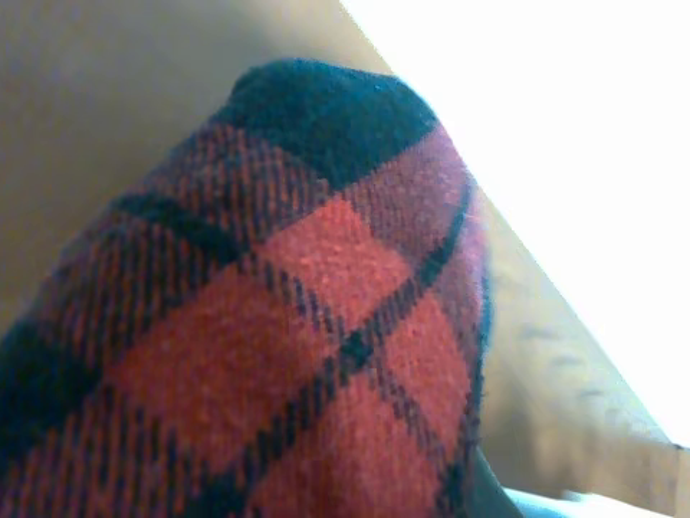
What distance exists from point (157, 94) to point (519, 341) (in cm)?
44.7

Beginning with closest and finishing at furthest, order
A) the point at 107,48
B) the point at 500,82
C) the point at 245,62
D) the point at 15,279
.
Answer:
the point at 15,279 < the point at 107,48 < the point at 245,62 < the point at 500,82

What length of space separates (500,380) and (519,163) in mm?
234

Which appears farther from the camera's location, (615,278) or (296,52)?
(615,278)

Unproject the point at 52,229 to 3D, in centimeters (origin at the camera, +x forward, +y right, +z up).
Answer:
(21.3, -12.8, 1.3)

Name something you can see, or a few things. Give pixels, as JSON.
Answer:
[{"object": "plaid shirt", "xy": [273, 331]}]

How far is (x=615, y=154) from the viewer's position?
0.352 metres

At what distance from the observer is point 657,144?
32.9 centimetres

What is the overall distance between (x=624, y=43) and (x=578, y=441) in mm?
559

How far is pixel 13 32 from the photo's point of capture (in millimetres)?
207

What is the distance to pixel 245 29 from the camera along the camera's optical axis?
28.9 cm

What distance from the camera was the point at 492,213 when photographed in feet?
1.620

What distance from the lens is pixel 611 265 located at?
484 mm

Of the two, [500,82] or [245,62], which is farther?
[500,82]

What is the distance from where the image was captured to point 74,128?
0.221 meters

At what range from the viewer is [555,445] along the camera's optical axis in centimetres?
58.3

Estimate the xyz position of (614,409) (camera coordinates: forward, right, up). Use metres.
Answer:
(0.762, 0.462, -0.257)

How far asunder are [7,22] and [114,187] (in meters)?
0.077
